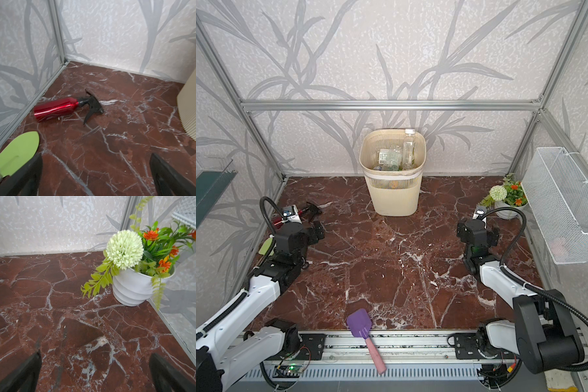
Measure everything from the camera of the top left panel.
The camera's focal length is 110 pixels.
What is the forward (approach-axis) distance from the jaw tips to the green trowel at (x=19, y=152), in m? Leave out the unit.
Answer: 0.12
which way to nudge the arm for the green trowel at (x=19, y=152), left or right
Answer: left
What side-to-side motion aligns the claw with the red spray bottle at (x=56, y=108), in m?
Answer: 0.11 to the left
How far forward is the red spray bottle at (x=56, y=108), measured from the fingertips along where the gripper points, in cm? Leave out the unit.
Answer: 20
